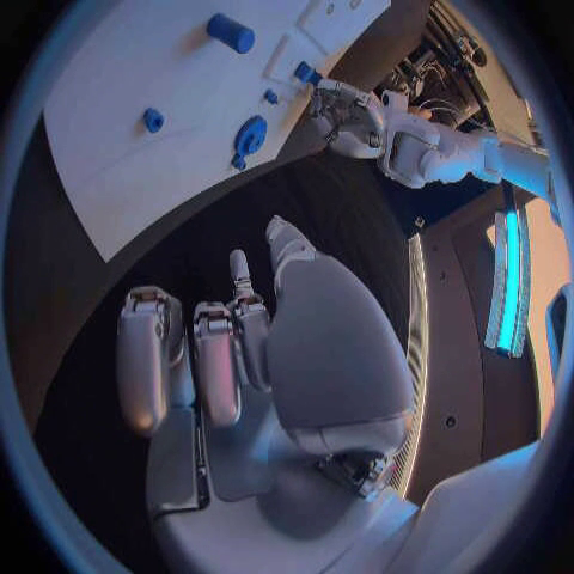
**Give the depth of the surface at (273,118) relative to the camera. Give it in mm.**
About 219 millimeters

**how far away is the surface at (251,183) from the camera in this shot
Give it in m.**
About 0.374 meters

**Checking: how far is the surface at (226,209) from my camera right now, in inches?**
About 12.7 inches

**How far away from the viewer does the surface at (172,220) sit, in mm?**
About 241 millimeters

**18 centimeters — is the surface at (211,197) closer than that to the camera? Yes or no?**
No

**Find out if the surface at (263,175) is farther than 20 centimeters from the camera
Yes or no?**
Yes

